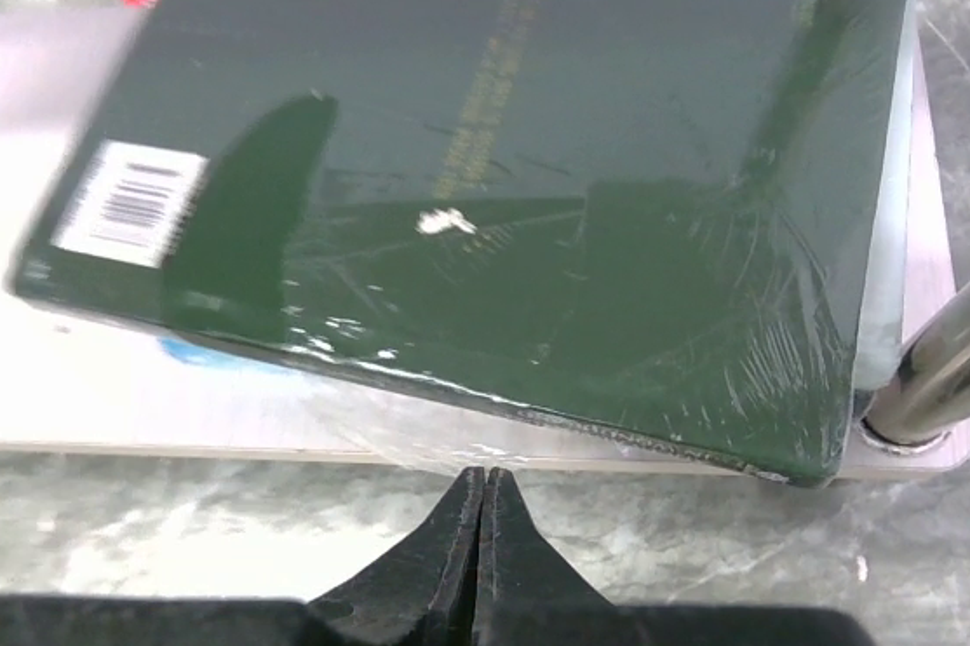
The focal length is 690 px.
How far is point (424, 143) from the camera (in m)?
0.178
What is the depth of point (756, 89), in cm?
17.2
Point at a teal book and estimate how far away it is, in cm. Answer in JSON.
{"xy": [579, 209], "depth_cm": 16.6}
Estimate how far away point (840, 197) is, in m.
0.160
